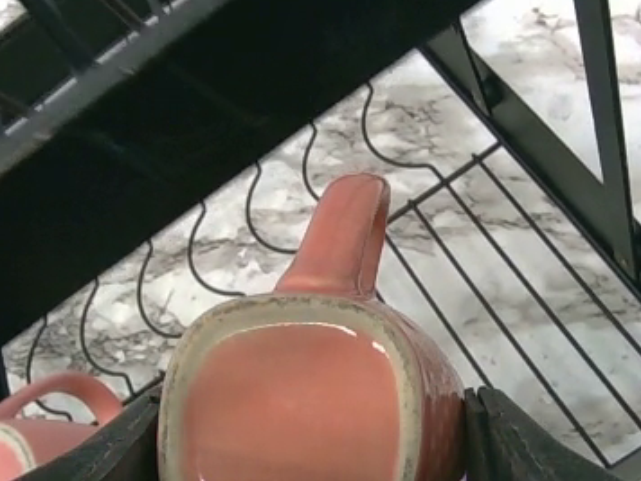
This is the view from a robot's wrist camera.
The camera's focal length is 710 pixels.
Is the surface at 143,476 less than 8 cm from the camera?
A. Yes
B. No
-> B.
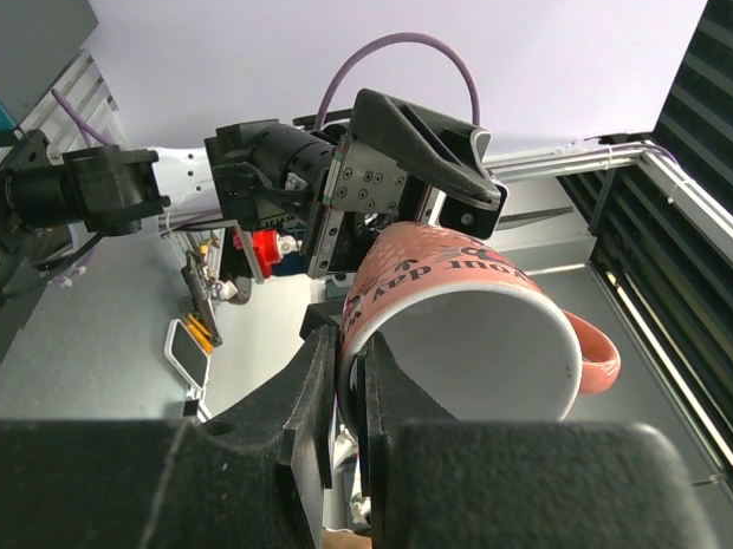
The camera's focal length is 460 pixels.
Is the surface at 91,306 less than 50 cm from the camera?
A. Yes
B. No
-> B.
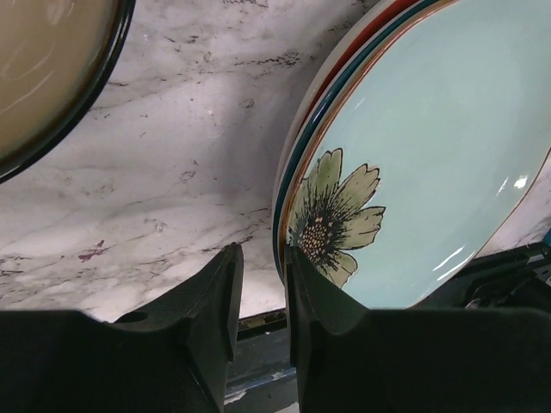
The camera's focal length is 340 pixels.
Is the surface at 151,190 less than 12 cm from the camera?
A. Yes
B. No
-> B.
